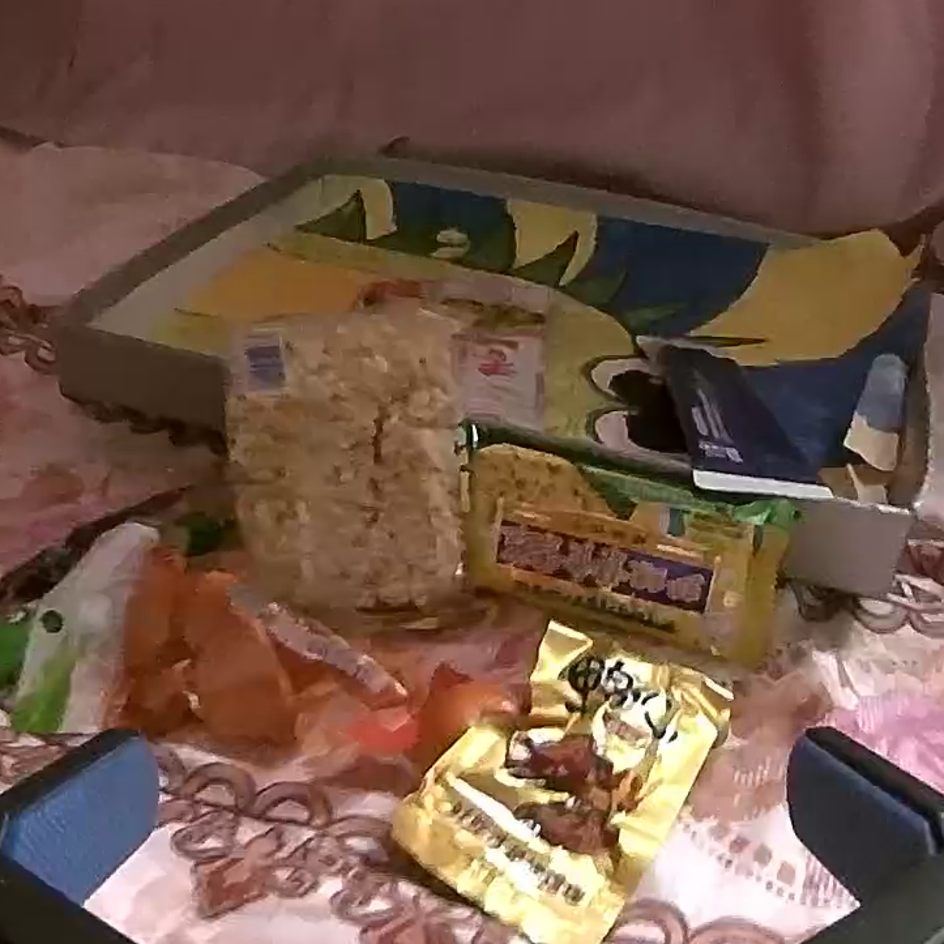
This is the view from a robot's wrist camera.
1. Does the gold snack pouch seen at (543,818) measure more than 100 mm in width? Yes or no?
No
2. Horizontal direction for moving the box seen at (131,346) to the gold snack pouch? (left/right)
right
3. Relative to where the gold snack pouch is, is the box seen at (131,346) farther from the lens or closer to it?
farther
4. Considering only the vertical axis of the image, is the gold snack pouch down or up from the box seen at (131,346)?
down
